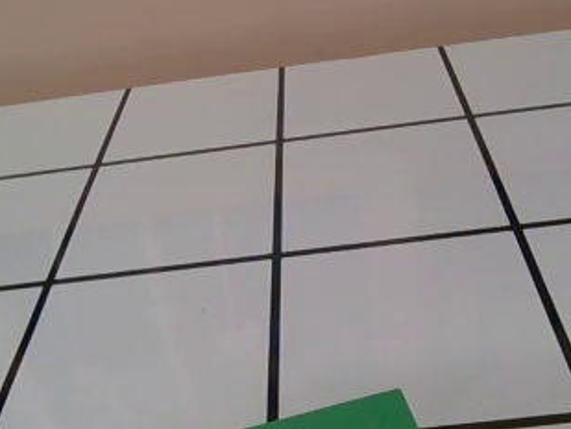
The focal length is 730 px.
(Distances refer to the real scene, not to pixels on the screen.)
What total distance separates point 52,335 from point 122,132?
170mm

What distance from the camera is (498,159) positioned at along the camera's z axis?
0.35 meters

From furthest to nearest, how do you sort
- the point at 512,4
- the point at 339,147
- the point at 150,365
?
the point at 512,4 → the point at 339,147 → the point at 150,365

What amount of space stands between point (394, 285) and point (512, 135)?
12.6cm

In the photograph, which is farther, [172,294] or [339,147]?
[339,147]

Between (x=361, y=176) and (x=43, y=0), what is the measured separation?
9.89 inches

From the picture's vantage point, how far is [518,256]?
0.29m

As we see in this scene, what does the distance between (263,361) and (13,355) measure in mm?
100

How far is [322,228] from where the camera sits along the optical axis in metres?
0.32

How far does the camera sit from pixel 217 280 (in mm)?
303

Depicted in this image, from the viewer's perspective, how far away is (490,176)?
1.104 ft

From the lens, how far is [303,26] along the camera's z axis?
47.9 cm

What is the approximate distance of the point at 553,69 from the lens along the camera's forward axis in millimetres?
418

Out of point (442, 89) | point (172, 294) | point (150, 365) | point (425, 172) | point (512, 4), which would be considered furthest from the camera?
point (512, 4)

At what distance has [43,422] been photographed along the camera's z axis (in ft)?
0.82

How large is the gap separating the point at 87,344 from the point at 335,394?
0.10 meters

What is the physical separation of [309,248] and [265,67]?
0.21 metres

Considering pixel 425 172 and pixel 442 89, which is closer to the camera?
pixel 425 172

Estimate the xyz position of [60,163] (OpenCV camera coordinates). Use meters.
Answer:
(-0.124, -0.027, 0.409)

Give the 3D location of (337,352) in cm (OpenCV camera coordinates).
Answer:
(1.9, 4.9, 25.7)

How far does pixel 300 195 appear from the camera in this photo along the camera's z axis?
0.35 meters

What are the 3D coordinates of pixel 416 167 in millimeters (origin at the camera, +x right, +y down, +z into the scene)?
(63, -22, 352)

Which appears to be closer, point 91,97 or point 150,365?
point 150,365
